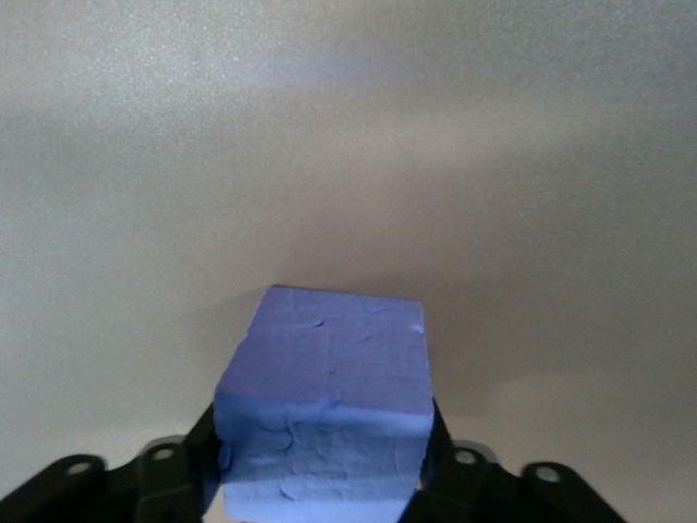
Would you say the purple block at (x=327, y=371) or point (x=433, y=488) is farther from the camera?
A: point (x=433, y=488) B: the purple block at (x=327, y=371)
B
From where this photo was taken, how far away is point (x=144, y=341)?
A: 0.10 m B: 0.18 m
B
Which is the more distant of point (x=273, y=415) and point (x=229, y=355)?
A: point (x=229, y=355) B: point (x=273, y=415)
A
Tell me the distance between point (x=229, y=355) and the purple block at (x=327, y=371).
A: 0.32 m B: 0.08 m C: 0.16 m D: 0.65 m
B
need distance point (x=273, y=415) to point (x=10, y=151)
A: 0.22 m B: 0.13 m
B
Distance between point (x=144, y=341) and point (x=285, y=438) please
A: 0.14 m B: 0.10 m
B
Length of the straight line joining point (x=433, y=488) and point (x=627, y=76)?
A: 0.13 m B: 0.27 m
A
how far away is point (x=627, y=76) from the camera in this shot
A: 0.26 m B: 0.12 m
B
